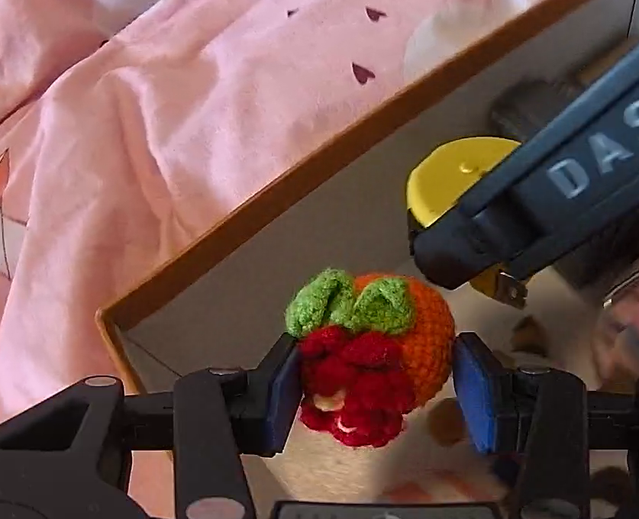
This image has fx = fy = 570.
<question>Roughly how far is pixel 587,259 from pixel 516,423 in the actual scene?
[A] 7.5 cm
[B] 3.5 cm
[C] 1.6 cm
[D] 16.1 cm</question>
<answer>D</answer>
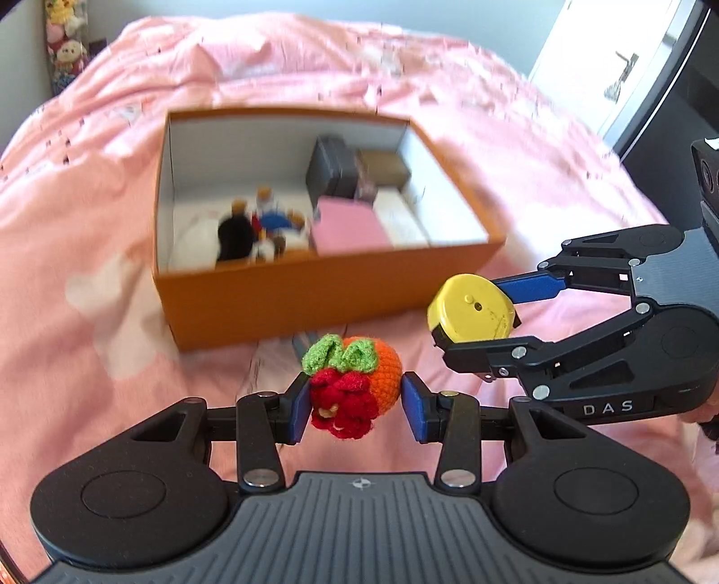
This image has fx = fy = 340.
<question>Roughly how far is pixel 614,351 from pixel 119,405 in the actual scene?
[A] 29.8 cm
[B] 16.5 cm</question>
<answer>A</answer>
